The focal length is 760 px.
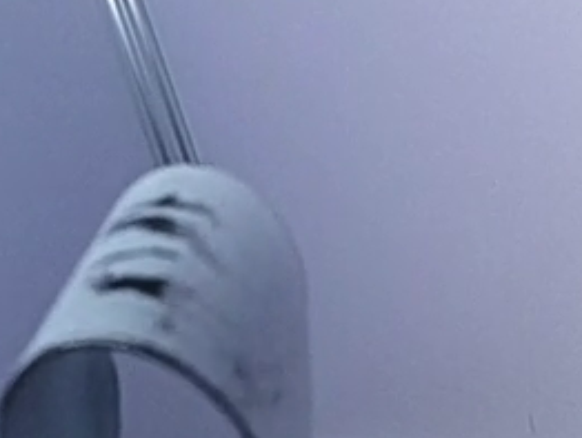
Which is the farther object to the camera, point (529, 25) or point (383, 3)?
point (383, 3)

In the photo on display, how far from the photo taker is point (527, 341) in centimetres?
64.0

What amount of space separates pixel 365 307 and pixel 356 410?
12.2 cm

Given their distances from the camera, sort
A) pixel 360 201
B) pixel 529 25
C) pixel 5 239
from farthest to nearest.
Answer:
1. pixel 360 201
2. pixel 5 239
3. pixel 529 25

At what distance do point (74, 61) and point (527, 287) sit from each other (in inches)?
18.45

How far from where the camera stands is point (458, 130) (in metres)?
0.618

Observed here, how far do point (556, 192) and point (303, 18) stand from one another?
26.7cm

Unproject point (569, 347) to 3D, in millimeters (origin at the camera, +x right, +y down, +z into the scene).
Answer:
(244, 109, 620)

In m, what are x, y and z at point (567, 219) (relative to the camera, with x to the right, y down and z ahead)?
(0.226, 0.000, 0.589)

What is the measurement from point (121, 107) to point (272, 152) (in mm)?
160

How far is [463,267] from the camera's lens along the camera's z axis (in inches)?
25.84

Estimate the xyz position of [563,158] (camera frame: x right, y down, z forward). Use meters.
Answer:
(0.217, -0.047, 0.575)

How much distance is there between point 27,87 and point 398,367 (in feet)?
1.450

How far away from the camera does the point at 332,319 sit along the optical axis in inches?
29.74

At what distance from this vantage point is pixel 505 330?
649 millimetres

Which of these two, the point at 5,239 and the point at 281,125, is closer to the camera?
the point at 5,239

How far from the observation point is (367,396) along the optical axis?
30.02 inches

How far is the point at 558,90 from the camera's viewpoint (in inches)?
22.07

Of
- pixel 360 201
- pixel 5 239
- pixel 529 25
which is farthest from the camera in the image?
pixel 360 201

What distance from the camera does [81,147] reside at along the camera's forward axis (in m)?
0.695

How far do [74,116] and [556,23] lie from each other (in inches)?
17.31

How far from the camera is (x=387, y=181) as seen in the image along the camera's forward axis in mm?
673

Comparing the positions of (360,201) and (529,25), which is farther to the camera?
(360,201)
